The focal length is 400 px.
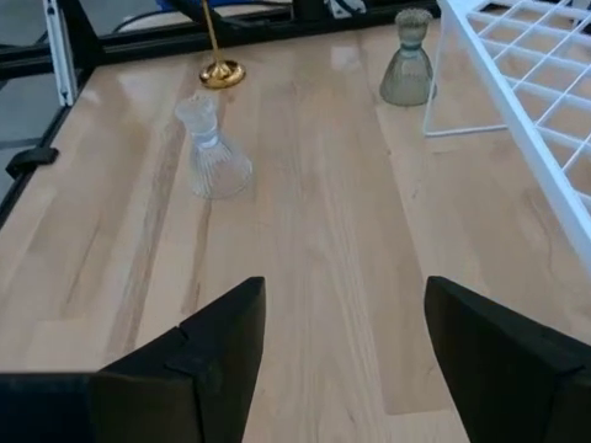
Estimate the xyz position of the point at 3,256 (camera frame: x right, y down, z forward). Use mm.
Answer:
(-293, 35, 403)

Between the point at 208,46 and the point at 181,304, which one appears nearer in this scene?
the point at 181,304

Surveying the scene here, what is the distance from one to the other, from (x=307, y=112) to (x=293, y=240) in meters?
0.200

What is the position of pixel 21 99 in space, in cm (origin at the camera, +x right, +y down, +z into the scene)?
(-44.7, -20.0, 65.8)

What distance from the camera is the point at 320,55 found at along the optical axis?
1.917 feet

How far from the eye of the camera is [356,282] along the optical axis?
1.089ft

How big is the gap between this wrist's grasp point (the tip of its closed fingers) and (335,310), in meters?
0.216

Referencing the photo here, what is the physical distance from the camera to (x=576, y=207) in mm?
168

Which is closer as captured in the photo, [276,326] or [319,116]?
[276,326]

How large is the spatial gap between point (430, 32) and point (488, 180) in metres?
0.315

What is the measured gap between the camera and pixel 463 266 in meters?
0.328

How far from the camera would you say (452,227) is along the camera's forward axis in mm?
355

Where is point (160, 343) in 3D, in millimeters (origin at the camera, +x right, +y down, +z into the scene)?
(-23, 21, 68)

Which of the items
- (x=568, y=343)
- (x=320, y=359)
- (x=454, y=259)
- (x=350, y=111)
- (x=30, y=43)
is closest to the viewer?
(x=568, y=343)

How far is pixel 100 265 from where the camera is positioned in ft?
1.248

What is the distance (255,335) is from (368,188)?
0.323 metres

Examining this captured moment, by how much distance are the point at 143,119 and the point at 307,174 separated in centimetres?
25.4

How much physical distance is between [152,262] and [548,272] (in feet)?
1.122

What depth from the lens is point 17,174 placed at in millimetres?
496

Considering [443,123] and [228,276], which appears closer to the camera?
[228,276]

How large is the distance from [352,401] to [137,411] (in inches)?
10.11

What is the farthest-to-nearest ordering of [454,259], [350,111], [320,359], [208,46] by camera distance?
[208,46] → [350,111] → [454,259] → [320,359]

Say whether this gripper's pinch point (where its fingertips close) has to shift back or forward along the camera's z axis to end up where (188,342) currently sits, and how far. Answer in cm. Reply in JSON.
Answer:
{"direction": "back", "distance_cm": 4.0}

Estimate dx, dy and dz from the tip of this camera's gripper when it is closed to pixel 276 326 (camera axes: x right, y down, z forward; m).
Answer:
(-0.028, 0.064, 0.208)

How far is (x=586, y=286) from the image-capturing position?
302 millimetres

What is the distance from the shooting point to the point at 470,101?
18.47 inches

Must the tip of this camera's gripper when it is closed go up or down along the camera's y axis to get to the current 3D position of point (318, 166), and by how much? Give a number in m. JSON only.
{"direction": "up", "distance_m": 0.078}
